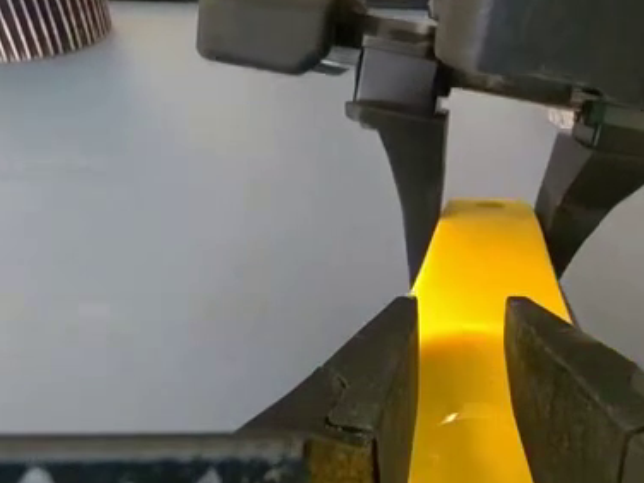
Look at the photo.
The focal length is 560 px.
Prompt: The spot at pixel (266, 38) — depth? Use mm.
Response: The spot at pixel (266, 38) sits about 156 millimetres away.

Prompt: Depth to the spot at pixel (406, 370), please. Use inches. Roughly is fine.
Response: I'd estimate 3 inches.

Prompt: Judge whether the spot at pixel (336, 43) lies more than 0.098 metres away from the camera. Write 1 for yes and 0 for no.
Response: 1

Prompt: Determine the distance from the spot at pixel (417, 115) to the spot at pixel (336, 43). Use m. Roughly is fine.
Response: About 0.03 metres.

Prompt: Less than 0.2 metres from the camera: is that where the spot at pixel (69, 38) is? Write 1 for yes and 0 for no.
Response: 0

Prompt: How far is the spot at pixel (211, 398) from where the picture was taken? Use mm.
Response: Depth: 211 millimetres.

